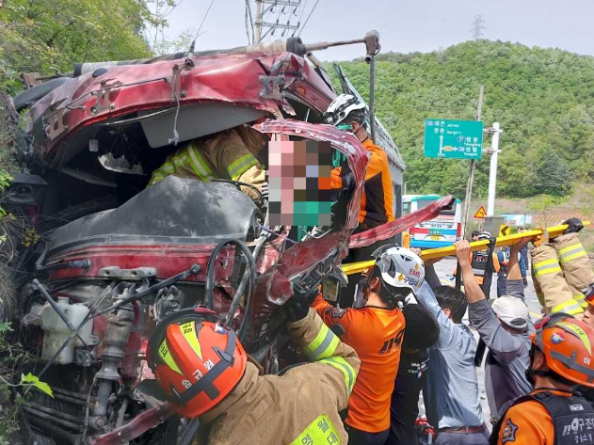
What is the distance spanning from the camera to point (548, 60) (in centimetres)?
7557

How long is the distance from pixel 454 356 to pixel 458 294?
699 mm

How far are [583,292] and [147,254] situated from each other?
126 inches

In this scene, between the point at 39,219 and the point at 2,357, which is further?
the point at 39,219

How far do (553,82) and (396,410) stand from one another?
79349mm

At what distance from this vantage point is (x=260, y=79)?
2832 mm

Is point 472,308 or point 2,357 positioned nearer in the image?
point 2,357

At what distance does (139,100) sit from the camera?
2788 mm

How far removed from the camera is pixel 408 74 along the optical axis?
73646 millimetres

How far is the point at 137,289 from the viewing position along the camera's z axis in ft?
7.64

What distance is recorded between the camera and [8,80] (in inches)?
126

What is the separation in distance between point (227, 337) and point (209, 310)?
0.55ft

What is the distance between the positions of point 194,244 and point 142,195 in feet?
1.49

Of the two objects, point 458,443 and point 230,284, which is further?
point 458,443

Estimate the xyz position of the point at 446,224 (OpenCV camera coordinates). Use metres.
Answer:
(6.51, 0.08, 22.09)

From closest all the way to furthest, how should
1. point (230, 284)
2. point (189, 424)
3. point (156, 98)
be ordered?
point (189, 424), point (230, 284), point (156, 98)

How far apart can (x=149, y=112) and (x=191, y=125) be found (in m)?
0.25

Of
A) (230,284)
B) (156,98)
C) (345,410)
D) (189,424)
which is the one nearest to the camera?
(189,424)

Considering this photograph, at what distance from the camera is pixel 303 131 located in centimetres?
232

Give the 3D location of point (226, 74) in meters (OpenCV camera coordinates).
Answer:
(-0.39, -0.82, 2.78)

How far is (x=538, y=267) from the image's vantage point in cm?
389

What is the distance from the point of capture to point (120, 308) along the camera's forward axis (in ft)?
7.33

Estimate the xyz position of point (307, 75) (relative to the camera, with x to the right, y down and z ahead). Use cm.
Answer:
(7, -98, 336)
